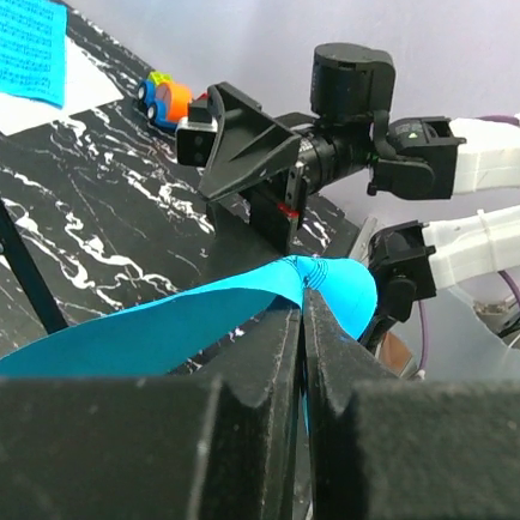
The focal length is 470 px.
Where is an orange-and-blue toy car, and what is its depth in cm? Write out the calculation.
Pixel: (165, 98)
Endpoints: (149, 120), (174, 82)
Apparent span = √((174 - 149)² + (120 - 82)²) = 45 px
Physical span ≈ 6.4 cm
Depth = focal length · physical span / apparent span = 470 · 6.4 / 45 = 66.8 cm
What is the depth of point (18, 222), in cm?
43.0
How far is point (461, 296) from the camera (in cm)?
82.8
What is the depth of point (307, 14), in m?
0.703
